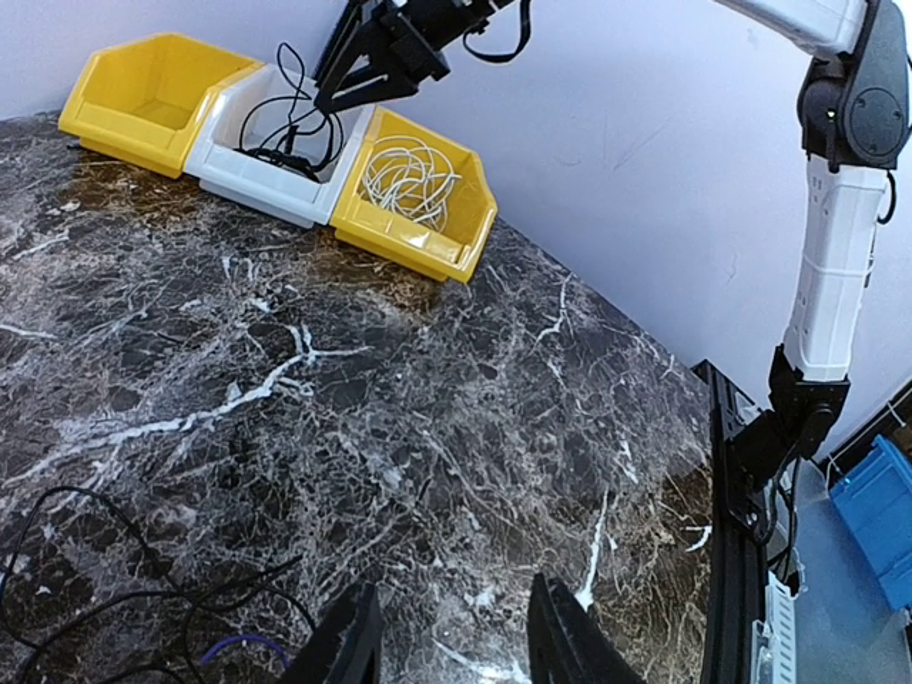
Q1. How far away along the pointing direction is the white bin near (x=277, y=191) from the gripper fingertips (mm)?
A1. around 286 mm

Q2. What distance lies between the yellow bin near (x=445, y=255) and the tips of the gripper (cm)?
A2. around 31.3 cm

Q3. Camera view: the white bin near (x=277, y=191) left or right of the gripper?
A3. left

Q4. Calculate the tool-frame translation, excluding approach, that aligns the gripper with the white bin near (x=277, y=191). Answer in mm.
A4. left by 127 mm and up by 54 mm

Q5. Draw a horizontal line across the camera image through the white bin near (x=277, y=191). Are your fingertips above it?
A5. no

